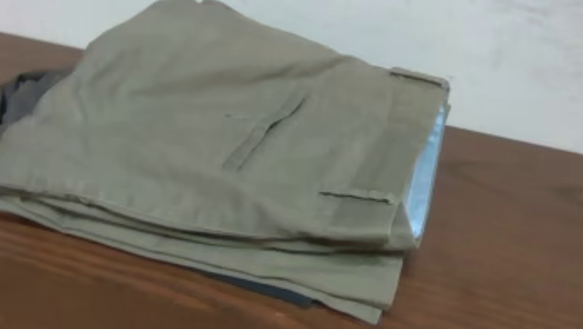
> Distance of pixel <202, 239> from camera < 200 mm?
Nope.
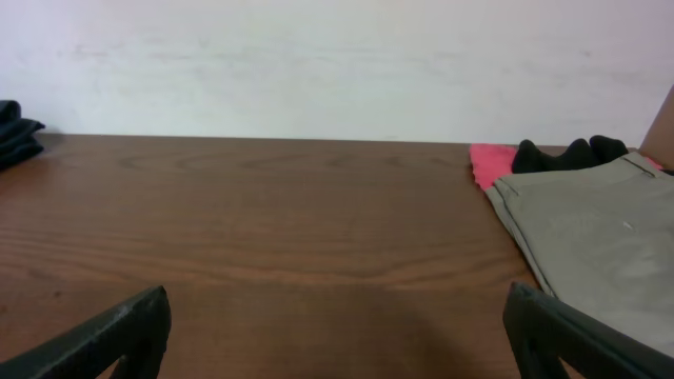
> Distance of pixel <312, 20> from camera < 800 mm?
Yep.
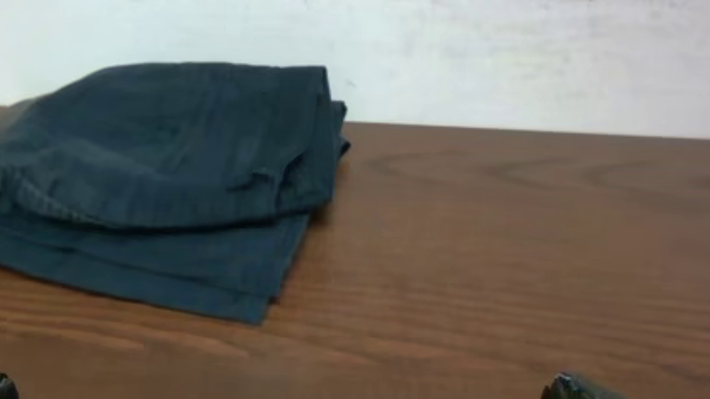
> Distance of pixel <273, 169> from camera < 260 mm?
Nope.
